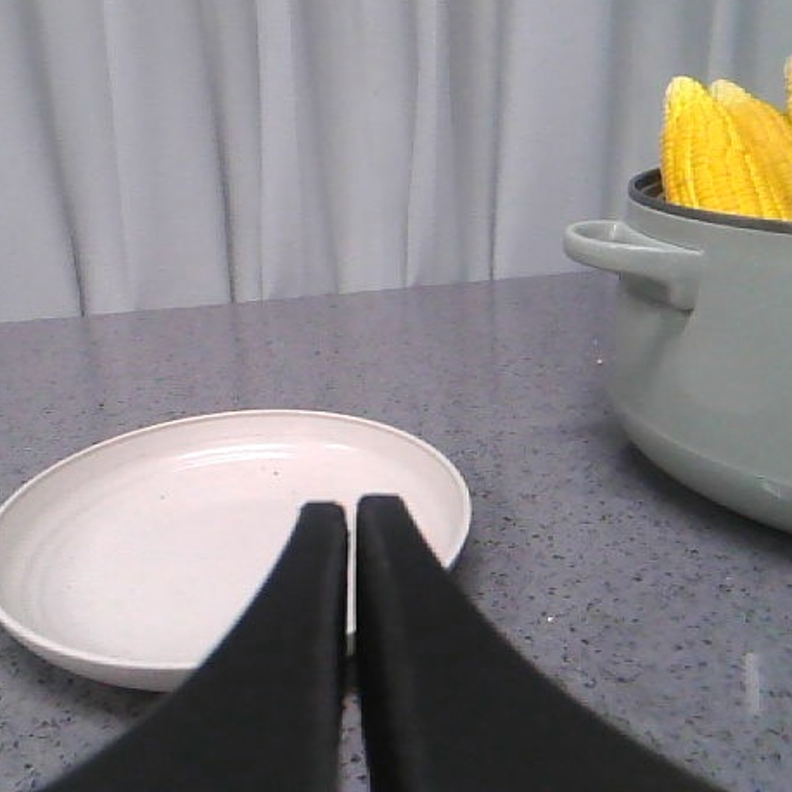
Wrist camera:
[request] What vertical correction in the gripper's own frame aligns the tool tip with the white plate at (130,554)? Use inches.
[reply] It's 5.7 inches down.
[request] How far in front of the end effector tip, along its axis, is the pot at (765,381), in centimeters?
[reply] 19.2 centimeters from the fingertips.
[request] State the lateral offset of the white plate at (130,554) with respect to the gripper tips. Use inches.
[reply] Close to 3.4 inches to the left.
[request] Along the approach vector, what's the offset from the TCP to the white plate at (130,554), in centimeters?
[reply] The white plate at (130,554) is 20.5 centimeters ahead.
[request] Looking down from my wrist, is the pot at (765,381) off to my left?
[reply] no
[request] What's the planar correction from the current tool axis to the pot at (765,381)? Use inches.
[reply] Go 6.4 inches to the right and 2.4 inches down.
